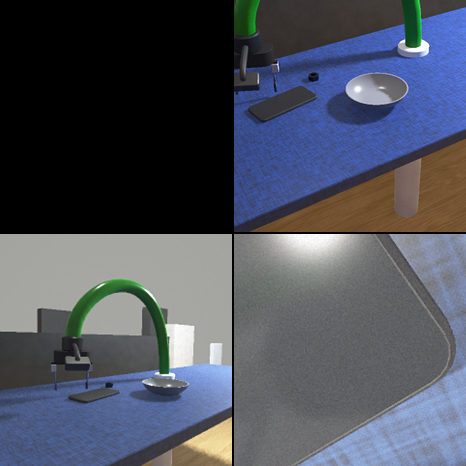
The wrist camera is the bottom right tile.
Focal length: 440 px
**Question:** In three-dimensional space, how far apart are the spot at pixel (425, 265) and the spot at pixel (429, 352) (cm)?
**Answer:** 1.9 cm

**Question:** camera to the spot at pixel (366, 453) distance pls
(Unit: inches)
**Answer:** 4.8 in

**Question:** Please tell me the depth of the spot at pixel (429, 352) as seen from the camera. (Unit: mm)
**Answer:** 97 mm

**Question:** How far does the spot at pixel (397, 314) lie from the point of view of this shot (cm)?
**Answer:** 9.3 cm

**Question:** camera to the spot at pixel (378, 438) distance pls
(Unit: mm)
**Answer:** 119 mm

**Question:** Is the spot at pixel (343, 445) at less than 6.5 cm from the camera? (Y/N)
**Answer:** N

